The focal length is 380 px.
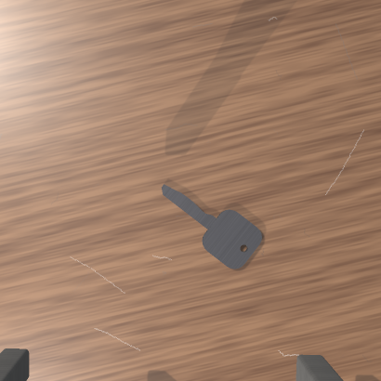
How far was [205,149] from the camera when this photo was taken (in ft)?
0.672

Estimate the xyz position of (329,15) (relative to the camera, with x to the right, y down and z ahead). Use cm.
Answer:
(7.3, -9.2, 21.0)

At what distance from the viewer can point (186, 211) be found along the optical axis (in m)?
0.201

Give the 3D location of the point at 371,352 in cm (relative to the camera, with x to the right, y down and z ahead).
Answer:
(9.4, 8.5, 20.9)

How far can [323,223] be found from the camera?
0.208 metres

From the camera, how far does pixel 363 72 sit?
0.211 m

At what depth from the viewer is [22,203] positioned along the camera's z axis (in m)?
0.198

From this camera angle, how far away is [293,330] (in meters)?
0.206

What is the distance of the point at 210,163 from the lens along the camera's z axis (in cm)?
20.5

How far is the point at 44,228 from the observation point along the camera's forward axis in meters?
0.199

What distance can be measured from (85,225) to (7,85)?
0.086 m

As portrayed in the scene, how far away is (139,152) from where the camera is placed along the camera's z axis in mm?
203

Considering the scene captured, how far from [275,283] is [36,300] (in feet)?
0.416

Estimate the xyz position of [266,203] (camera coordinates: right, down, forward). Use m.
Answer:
(0.040, 0.007, 0.206)
